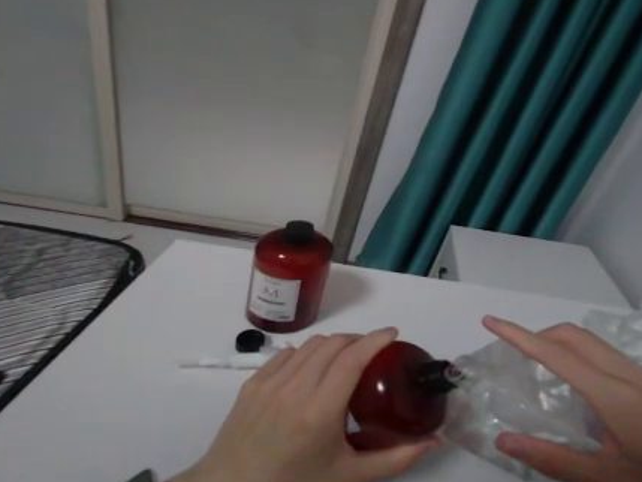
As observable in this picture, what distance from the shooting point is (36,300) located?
0.80 metres

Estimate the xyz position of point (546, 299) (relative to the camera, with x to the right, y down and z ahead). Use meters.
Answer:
(0.290, 0.099, 0.593)

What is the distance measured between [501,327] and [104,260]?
76.1cm

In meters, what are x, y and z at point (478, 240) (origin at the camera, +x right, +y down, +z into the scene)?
(0.427, -0.004, 1.237)

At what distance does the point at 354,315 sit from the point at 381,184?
3.058 ft

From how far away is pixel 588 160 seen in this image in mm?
1111

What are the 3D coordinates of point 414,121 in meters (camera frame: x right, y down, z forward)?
(0.246, -0.417, 1.165)

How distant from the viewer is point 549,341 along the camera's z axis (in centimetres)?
28.2

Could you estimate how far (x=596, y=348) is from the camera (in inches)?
10.85

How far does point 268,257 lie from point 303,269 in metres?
0.04

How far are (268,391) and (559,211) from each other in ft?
4.02

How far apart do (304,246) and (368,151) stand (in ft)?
3.18

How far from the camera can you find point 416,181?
1.28m

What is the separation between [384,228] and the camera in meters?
1.49

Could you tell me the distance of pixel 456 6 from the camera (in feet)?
3.05

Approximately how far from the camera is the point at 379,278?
0.58 meters

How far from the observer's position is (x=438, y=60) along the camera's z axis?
3.364 ft

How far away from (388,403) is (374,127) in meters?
1.12
